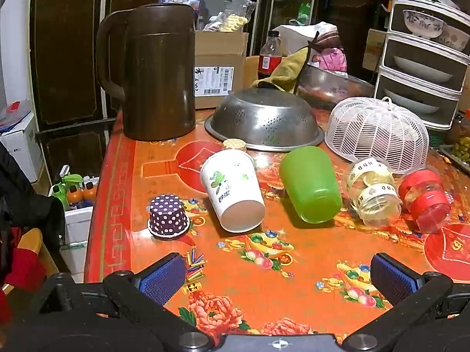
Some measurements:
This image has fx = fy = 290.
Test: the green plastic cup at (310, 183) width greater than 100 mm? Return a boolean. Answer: false
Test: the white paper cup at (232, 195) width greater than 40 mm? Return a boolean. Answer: true
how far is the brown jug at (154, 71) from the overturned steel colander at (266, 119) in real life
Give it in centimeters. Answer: 21.9 cm
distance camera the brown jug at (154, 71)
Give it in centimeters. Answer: 43.3 cm
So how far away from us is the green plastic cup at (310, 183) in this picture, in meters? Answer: 0.322 m
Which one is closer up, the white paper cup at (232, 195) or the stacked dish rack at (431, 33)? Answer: the white paper cup
